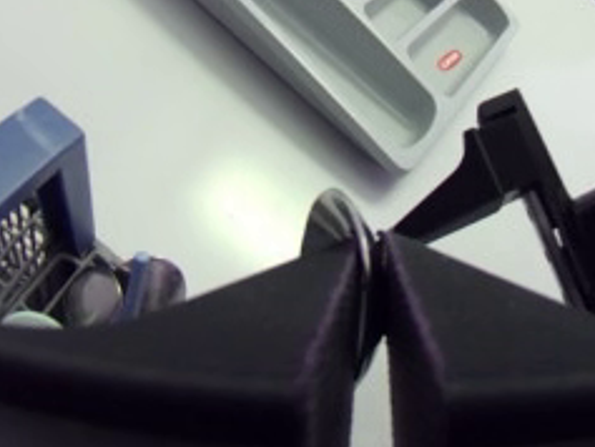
Point 558,182 farther than point 239,302 by (centimetres)?
14.4 centimetres
Point 101,6 farther than point 515,350 by (centimetres)?
35.1 centimetres
Point 53,300 farther than point 259,325 by (centimetres)?
12.2 centimetres
Tell me the distance between the camera and point 264,209. Measure in centimetres.
38.3 centimetres
I'd like to know the distance between point 515,350 and point 259,325. Measure in centimetres.
2.6 centimetres
Next, the distance between point 101,6 and point 558,182. Measure in centimetres.
35.3 centimetres
